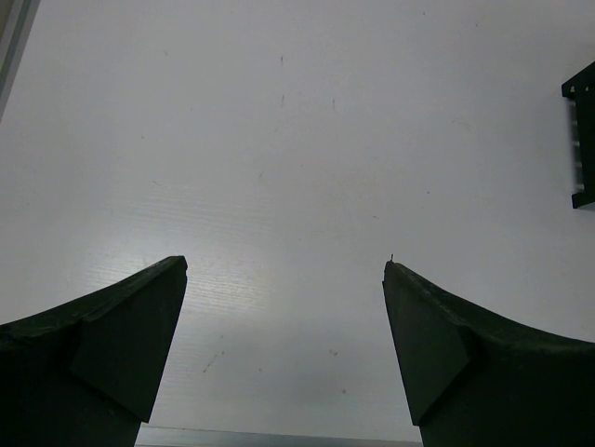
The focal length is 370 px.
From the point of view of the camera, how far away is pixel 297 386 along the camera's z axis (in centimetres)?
37.5

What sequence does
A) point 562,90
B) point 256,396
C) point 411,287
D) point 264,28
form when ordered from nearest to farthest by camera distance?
point 411,287, point 256,396, point 264,28, point 562,90

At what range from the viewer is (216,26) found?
0.461 m

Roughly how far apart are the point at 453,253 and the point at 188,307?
0.309 metres

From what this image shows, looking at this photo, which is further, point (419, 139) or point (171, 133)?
point (419, 139)

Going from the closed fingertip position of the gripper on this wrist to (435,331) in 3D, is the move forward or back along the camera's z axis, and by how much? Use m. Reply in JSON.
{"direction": "back", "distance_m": 0.057}

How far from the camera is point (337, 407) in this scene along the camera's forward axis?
37.6 cm

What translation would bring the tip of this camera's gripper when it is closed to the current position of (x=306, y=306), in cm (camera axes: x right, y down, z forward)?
(1.6, 7.0, 24.6)

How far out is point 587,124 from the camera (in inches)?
18.44

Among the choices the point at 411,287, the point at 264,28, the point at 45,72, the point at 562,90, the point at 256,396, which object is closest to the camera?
the point at 411,287

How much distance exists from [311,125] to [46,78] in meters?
0.310

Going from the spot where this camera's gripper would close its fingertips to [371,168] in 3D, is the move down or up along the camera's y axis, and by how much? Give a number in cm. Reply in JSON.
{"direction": "up", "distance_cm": 8.8}

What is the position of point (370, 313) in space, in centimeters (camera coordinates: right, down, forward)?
(8.1, 9.5, 40.4)

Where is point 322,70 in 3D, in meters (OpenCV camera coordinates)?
(0.032, -0.201, 0.468)

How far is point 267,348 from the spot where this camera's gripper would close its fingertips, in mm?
256

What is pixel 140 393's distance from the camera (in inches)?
4.34

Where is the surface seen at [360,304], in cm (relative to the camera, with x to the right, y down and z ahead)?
(6.9, 8.6, 40.4)

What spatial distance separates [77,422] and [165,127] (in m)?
0.389

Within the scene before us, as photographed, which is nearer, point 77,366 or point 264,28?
point 77,366

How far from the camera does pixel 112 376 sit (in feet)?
0.308

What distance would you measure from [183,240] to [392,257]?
0.235 metres

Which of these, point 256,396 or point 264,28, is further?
point 264,28

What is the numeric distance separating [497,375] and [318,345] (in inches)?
13.34

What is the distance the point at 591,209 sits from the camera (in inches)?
18.80

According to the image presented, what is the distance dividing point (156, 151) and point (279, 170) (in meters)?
0.141

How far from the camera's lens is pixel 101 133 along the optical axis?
407 mm

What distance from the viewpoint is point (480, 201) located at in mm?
456
